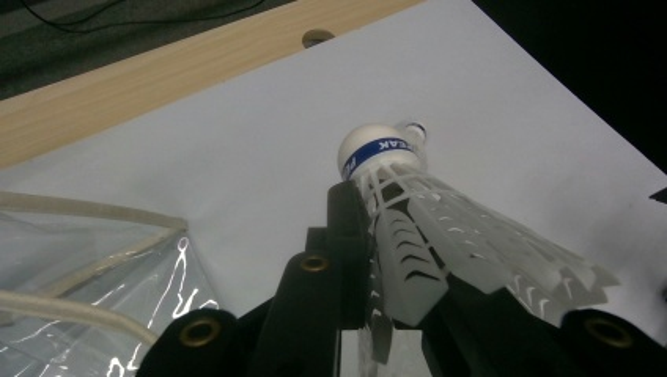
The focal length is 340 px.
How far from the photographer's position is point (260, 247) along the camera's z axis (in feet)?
1.061

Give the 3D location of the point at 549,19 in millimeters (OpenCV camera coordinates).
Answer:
(331, -260, 520)

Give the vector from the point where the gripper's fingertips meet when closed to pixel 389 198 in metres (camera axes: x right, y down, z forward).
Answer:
(0.006, -0.005, -0.019)

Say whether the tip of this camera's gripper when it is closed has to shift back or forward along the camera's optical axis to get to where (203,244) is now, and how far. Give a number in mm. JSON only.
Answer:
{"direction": "forward", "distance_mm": 204}

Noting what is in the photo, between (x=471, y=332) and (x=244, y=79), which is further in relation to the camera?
(x=244, y=79)

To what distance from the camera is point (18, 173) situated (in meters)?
0.317

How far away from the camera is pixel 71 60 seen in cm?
114.1

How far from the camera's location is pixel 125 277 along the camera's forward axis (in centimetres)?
29.1

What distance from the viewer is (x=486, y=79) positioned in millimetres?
456

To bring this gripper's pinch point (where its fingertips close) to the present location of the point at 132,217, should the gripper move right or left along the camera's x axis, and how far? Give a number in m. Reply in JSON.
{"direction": "left", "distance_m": 0.164}

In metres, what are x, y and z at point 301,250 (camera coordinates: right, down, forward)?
(-0.031, 0.059, 0.327)

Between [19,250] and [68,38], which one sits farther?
[68,38]

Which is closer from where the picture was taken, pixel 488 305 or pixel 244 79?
pixel 488 305

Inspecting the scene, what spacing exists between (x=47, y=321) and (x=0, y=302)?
204 mm

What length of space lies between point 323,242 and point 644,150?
570mm

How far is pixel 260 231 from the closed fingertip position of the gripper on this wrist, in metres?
0.233

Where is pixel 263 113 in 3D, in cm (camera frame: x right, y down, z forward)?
(-7.9, -8.4, 38.4)

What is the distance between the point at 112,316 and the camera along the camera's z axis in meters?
0.117

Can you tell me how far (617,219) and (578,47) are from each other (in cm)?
27.4

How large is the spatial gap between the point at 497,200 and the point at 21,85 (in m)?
1.409

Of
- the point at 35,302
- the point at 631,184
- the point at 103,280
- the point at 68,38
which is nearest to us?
the point at 35,302

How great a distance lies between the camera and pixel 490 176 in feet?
1.291

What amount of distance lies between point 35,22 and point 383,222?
1620 mm

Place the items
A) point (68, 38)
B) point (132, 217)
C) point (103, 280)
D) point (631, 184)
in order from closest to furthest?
point (132, 217)
point (103, 280)
point (631, 184)
point (68, 38)

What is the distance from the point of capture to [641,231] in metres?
0.389

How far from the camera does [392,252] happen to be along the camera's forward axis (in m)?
0.079

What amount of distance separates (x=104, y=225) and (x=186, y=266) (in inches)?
3.33
